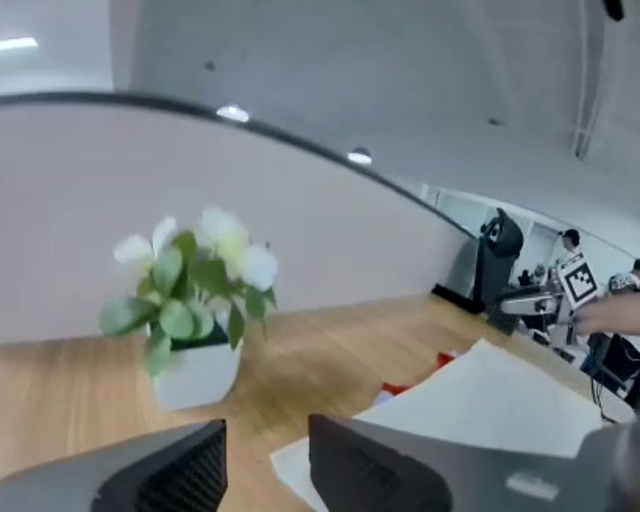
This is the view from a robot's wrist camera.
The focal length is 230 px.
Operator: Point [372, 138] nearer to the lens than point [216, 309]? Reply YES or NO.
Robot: NO
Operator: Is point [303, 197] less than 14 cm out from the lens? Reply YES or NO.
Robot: NO
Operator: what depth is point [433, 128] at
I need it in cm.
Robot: 476.6 cm
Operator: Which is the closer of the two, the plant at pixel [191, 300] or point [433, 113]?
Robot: the plant at pixel [191, 300]
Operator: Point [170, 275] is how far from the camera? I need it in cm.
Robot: 11.1 cm
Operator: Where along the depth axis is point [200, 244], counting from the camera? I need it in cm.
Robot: 12.4 cm
